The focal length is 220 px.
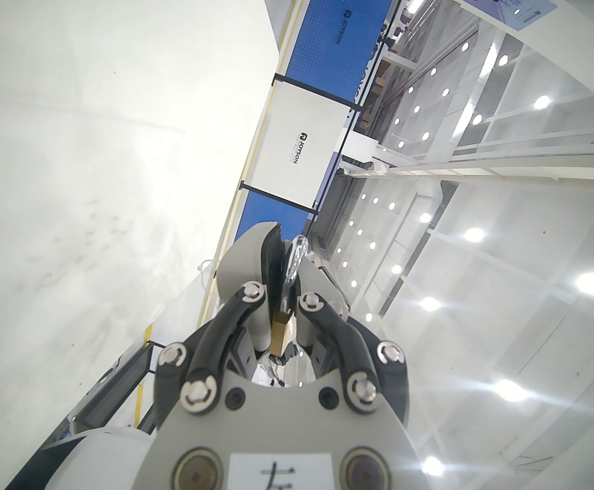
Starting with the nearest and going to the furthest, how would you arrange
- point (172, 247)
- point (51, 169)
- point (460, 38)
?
point (51, 169) → point (172, 247) → point (460, 38)

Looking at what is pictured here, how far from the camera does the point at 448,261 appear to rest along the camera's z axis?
6.68 metres

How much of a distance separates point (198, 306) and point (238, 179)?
10.994 feet

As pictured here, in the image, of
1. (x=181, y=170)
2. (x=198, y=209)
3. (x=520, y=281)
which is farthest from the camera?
(x=520, y=281)

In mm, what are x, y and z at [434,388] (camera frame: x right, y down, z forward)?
(3978, 3898, 5751)

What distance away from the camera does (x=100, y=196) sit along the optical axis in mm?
185

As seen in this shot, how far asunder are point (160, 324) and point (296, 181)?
7.763ft

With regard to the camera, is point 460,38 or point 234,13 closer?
point 234,13

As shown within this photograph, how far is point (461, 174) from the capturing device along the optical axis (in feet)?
22.77

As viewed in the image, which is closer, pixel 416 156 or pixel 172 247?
pixel 172 247

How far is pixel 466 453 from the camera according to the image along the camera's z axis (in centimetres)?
466.8

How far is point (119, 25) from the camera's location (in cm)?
13.5

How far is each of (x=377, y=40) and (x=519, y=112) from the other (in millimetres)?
5730

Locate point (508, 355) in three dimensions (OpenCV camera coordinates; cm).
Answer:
(502.4, 251.1, 463.5)

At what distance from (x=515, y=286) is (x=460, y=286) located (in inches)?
51.88

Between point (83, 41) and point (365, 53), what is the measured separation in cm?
316.2

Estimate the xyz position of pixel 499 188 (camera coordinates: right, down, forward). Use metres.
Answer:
(5.949, -1.591, 5.892)

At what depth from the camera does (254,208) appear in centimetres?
334.2

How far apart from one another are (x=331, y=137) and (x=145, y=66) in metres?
2.94

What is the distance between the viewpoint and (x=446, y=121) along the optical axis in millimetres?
7124

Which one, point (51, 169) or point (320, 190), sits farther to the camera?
point (320, 190)

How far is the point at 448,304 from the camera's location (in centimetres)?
629.7

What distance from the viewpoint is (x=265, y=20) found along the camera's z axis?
1.115 feet
